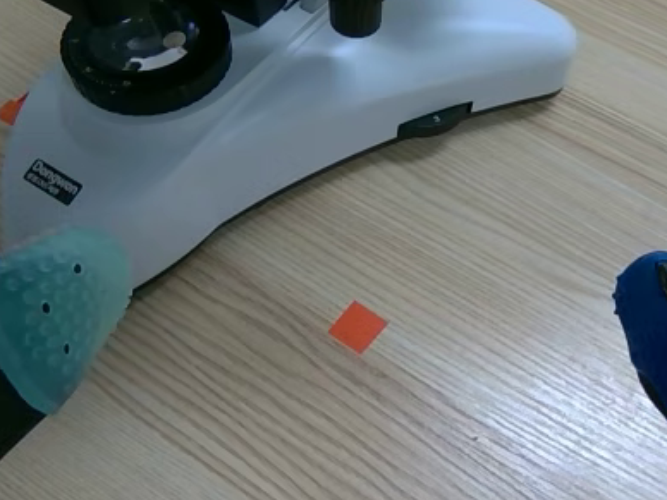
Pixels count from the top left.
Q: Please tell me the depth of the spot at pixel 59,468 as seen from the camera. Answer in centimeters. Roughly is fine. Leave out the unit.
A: 28
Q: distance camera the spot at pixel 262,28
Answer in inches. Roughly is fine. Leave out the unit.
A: 12
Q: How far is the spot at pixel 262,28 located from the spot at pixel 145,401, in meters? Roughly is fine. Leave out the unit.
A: 0.16
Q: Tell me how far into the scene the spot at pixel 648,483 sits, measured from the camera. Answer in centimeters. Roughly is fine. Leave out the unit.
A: 26
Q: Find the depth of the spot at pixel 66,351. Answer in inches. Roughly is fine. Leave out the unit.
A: 4
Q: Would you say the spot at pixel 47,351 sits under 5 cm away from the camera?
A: Nope
